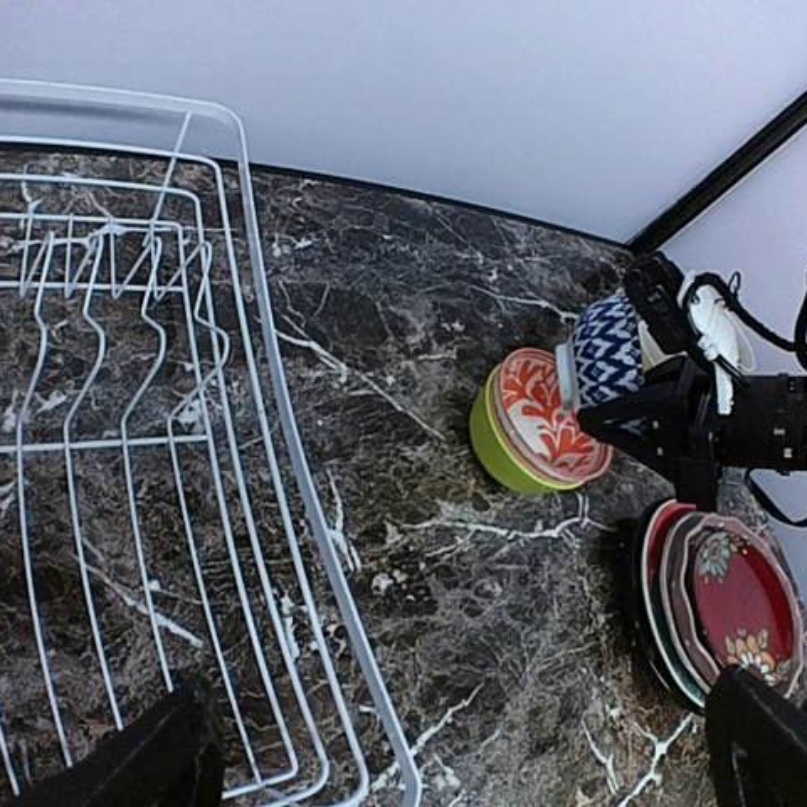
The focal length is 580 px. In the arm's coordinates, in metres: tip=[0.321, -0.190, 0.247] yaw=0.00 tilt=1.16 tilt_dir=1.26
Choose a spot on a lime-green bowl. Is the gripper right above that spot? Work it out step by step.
Lime-green bowl: at (500, 459)
Where the gripper would land: (206, 733)
Error right in the picture ≈ 0.169 m
Error up in the picture ≈ 0.207 m
Picture right, in the arm's axes = (cos(yaw), sin(yaw)) = (cos(0.00), sin(0.00)) = (1.000, 0.000)
Picture up, in the arm's axes = (-sin(yaw), cos(yaw)) = (0.000, 1.000)
Move = error right · picture right + error up · picture up = 0.169 · (1.000, 0.000) + 0.207 · (0.000, 1.000) = (0.169, 0.207) m
New position = tip + move = (0.321, -0.190) + (0.169, 0.207) = (0.490, 0.017) m
Length of the move = √(0.169² + 0.207²) = 0.267 m
Lined up (within 0.02 m)? 0.267 ≥ 0.02, so no
